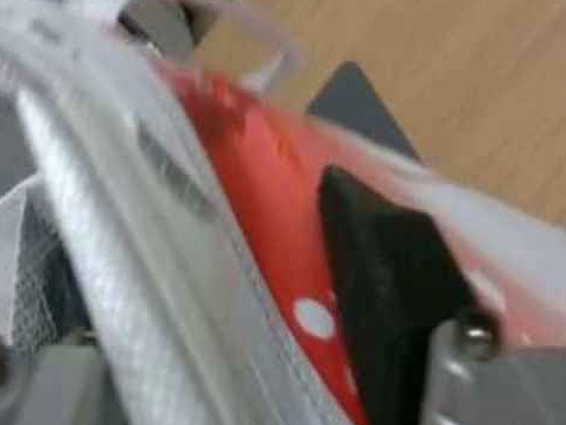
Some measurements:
So how far away from us is the point at [421, 121] in this picture, in m?
0.389 m
So how far away from us is the point at [436, 135] in this picture, in m?
0.377 m
So how far away from us is the point at [530, 133] in this picture, in m?
0.332 m
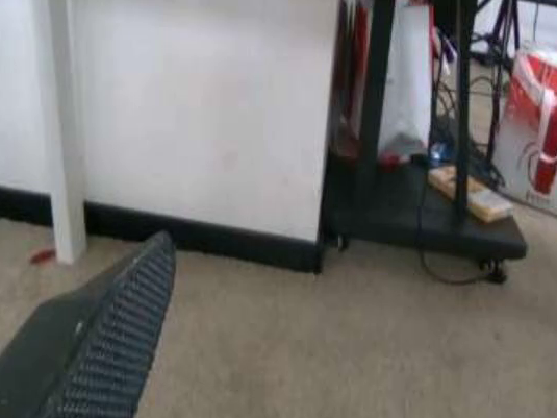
So how far away from us is the point at [359, 104] in this picture, in m?
1.084 m
So how far away from us is the point at [431, 188] in this picture, in m?
1.090 m
So how far away from us is the point at [311, 59] in this picture, in m?
0.830 m
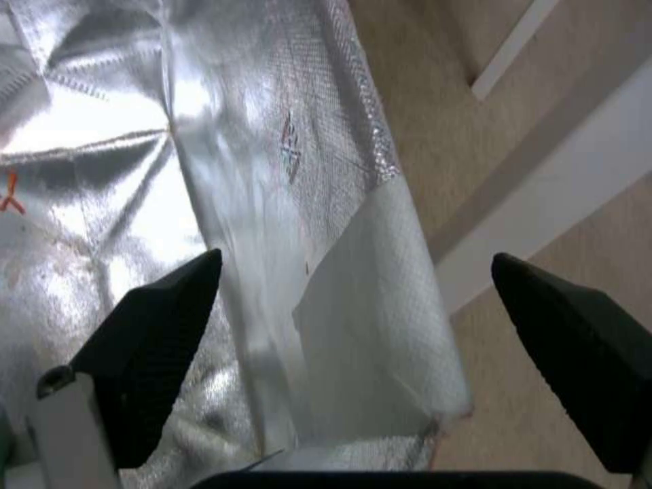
So how far away from us is the point at [564, 435] in this picture, in m?
0.384 m
So how far away from us is the point at [1, 204] in this picture, in m?
0.267 m
So how far away from us is the point at [555, 39] in this picture, in m?
0.894 m
